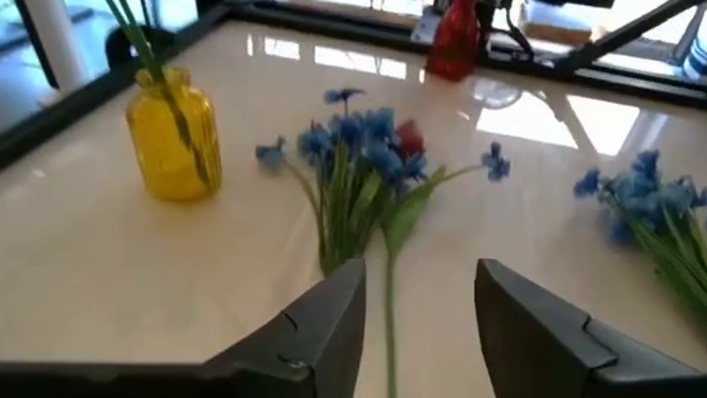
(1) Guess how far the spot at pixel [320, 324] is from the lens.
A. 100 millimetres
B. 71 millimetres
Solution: B.
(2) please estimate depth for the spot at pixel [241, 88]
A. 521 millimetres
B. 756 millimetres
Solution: A.
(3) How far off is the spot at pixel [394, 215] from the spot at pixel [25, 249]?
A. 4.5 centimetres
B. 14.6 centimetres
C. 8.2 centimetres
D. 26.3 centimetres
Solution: D.
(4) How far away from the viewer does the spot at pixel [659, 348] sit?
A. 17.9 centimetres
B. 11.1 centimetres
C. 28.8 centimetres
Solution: C.
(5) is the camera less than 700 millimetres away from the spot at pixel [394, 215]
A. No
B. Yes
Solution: B.
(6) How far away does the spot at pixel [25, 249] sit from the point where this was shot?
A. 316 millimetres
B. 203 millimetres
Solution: A.
